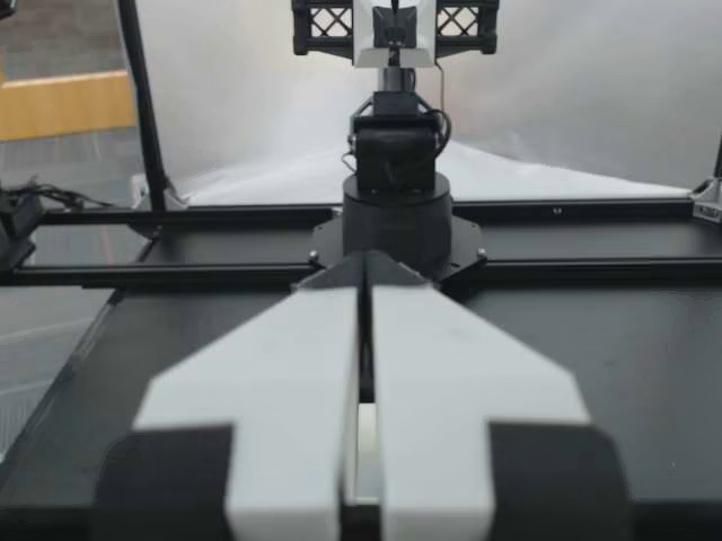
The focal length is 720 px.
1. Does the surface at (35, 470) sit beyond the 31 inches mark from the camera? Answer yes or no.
No.
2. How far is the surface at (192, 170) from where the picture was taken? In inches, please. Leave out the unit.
42.5
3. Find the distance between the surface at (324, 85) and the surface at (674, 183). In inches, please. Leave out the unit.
21.3
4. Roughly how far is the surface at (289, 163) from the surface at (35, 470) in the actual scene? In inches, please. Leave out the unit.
27.8
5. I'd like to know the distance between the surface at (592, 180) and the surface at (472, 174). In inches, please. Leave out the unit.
7.0
